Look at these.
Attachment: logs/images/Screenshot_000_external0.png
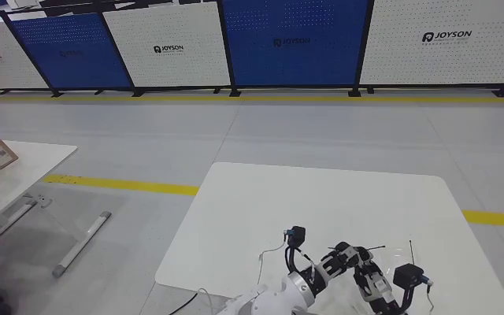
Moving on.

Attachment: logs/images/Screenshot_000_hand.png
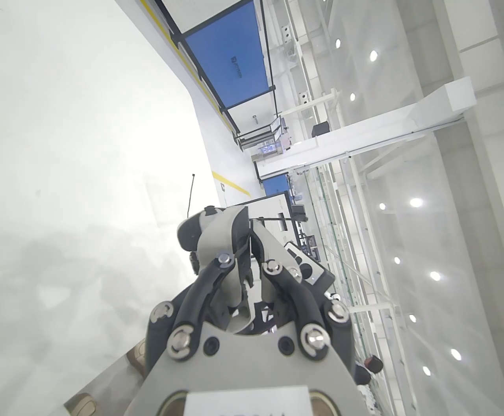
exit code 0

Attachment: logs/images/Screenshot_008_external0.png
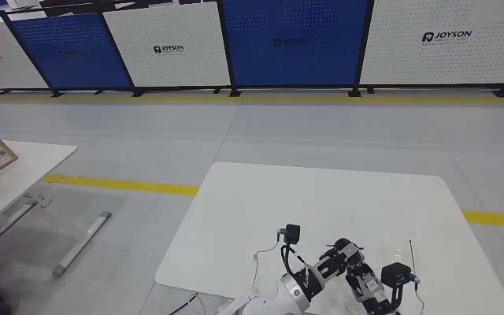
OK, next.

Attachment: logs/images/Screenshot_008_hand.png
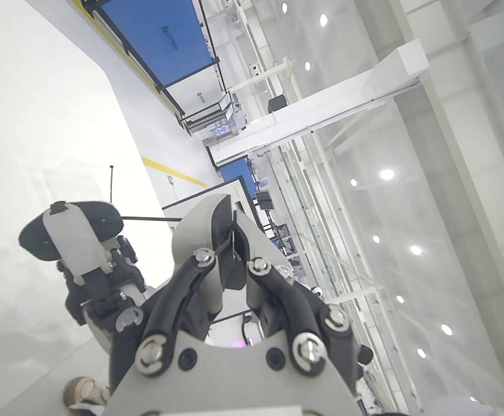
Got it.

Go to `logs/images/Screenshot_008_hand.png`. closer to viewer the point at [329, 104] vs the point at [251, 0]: the point at [329, 104]
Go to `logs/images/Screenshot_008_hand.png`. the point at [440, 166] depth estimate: 2.45m
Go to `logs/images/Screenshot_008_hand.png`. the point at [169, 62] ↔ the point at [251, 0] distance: 2.87m
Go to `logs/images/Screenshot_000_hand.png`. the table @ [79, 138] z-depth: 0.21m
